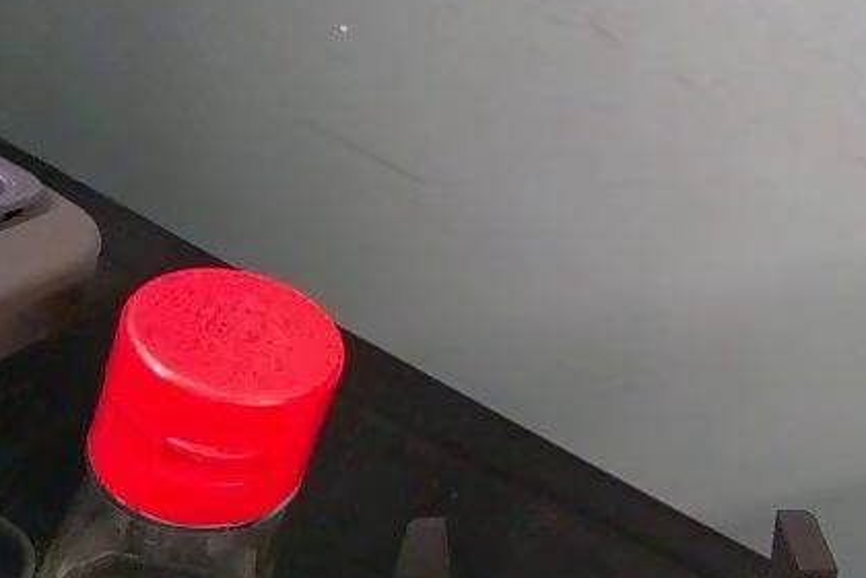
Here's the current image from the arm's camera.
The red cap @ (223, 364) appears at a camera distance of 99 mm.
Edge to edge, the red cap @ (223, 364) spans 27 mm.
